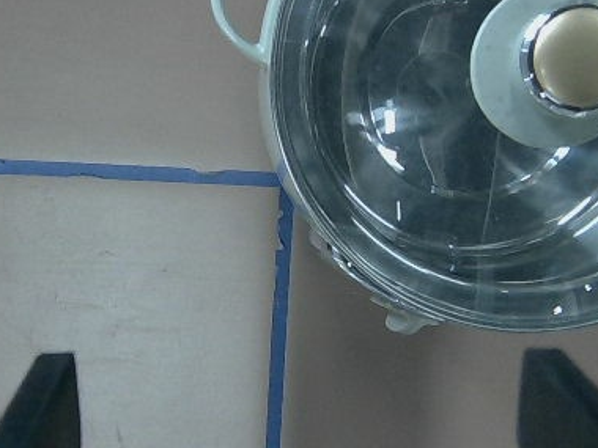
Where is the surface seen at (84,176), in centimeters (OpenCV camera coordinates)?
(-13.9, -3.1, 46.7)

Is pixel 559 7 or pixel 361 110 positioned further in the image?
pixel 361 110

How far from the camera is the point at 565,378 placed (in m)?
0.132

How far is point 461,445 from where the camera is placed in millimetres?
501

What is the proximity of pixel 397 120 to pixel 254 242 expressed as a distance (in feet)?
0.451

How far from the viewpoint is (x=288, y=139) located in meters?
0.341

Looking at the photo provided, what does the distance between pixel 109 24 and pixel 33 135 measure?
8.7cm

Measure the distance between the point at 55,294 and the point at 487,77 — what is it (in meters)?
0.313

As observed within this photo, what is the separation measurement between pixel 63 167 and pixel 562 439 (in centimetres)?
39.6

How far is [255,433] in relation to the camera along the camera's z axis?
0.494 m

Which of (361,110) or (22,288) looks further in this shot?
(22,288)

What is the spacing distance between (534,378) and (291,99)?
22.4 cm

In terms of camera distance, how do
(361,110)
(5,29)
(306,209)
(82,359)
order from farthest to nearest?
(82,359), (5,29), (361,110), (306,209)

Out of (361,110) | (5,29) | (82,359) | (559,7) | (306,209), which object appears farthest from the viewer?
(82,359)

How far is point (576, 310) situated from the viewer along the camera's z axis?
0.356 m

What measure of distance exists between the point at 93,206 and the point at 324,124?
0.615ft

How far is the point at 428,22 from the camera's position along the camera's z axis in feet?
1.242

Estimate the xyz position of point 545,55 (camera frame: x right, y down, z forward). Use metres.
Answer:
(0.090, -0.062, 0.276)

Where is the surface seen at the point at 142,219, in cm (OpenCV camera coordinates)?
(-10.2, -0.3, 47.3)

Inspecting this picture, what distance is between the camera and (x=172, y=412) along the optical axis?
1.607ft

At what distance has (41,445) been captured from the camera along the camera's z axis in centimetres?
11.8

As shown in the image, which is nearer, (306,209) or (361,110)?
(306,209)

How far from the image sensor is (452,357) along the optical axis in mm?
493
